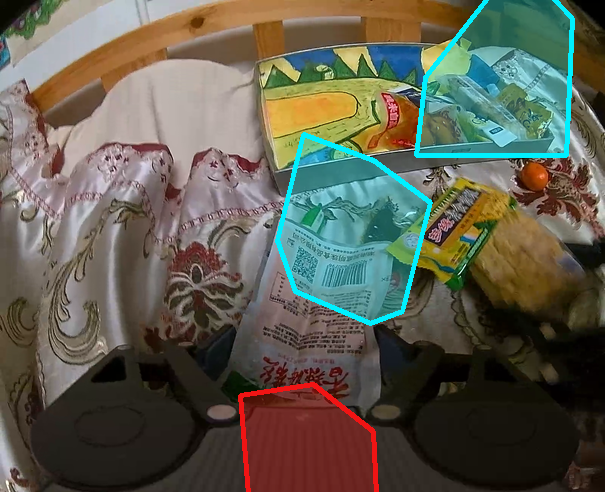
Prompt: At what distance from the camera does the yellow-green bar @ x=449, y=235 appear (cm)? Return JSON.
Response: {"value_cm": 17.1}

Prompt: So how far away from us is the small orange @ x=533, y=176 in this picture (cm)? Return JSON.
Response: {"value_cm": 21.5}

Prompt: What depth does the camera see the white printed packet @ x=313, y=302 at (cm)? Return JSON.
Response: {"value_cm": 17.7}

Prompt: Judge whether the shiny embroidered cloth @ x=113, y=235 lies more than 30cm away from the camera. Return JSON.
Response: {"value": false}

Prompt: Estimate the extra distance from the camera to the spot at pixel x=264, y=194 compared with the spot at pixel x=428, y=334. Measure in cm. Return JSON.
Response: {"value_cm": 8.6}

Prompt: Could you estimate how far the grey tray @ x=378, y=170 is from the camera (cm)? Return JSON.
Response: {"value_cm": 24.5}

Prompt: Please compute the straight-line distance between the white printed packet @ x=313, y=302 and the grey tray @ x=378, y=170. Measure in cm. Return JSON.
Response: {"value_cm": 14.5}

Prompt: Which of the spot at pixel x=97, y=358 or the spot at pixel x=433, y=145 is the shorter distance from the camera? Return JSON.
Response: {"value": "spot at pixel x=97, y=358"}

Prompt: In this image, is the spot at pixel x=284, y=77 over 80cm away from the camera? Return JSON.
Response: {"value": false}

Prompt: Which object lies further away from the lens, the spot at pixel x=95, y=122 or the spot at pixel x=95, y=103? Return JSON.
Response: {"value": "spot at pixel x=95, y=103"}

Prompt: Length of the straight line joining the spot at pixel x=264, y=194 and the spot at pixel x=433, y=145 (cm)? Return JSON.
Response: {"value_cm": 17.3}

